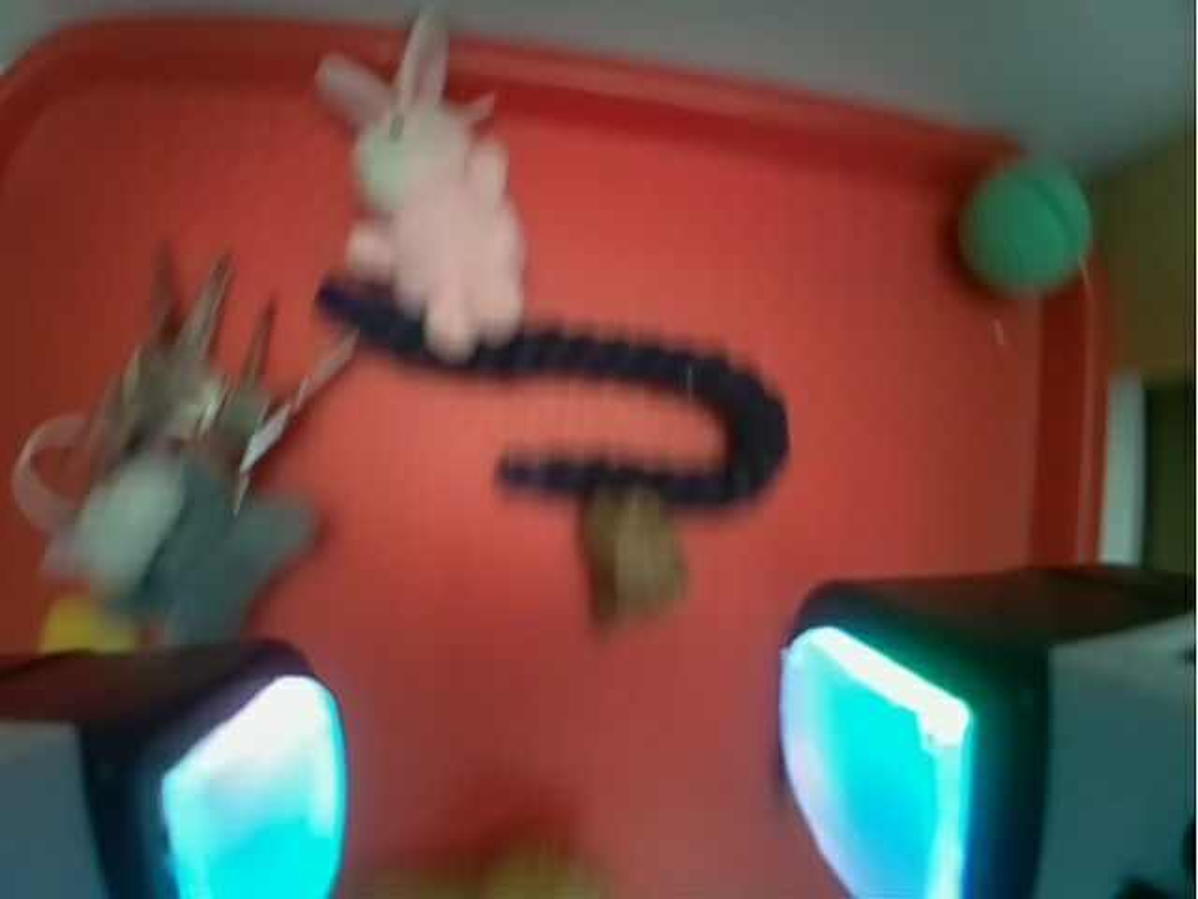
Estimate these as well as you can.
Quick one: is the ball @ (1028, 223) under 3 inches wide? yep
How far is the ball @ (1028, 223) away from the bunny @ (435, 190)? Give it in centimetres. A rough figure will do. about 18 centimetres
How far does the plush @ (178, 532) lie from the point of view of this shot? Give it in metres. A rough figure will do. about 0.16 metres
